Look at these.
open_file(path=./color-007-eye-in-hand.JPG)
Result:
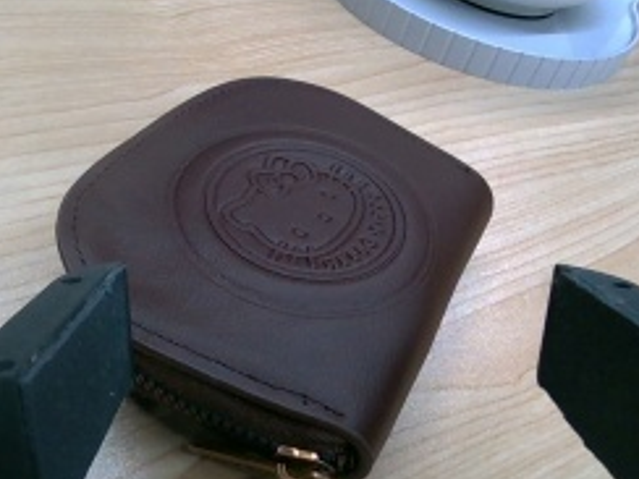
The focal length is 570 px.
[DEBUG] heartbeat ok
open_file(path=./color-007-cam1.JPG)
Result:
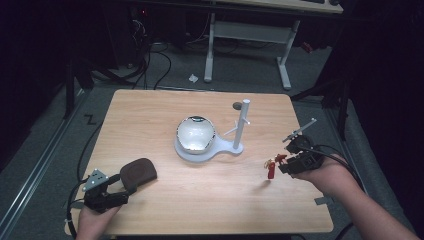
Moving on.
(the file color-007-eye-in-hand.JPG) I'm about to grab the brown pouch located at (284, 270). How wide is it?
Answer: About 0.086m.
